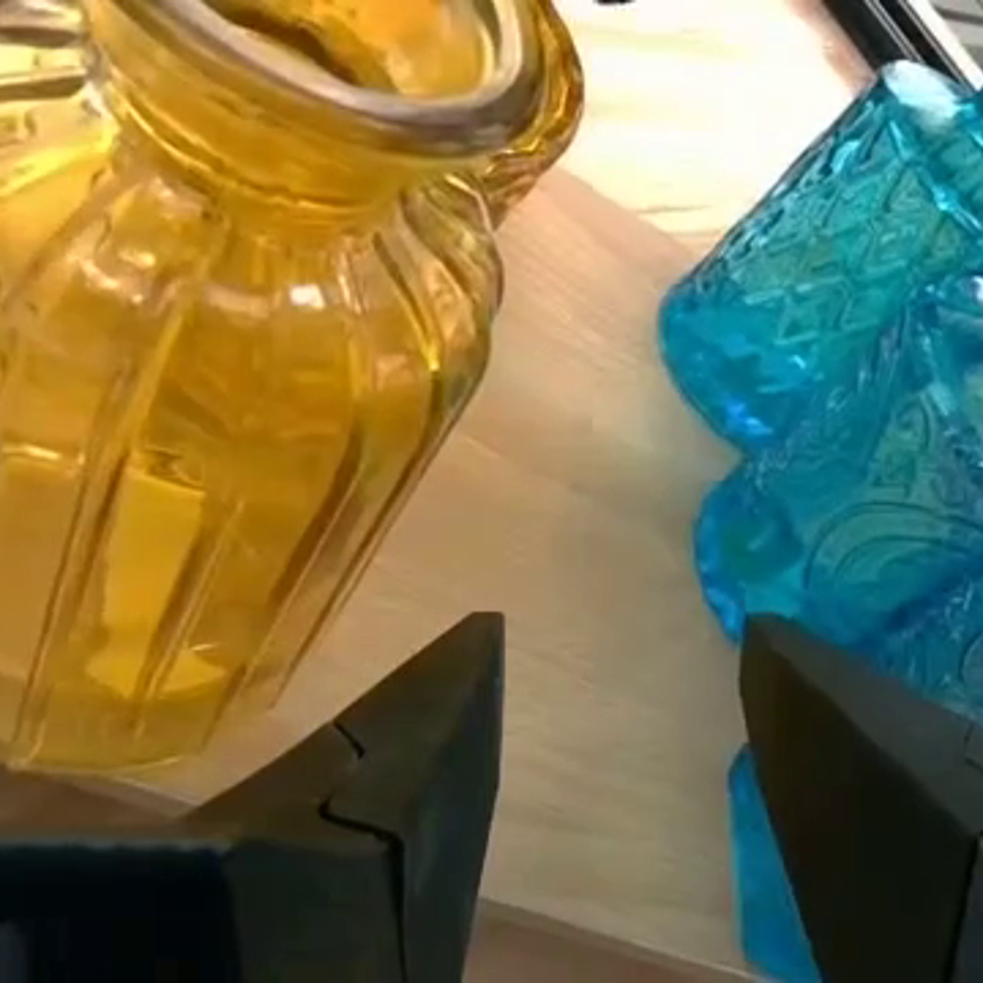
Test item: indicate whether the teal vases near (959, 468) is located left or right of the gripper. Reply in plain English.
Right for the teal vases near (959, 468).
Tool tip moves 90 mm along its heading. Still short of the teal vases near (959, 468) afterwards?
No.
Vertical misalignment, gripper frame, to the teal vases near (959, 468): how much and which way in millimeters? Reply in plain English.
Shift 10 mm up to line up.
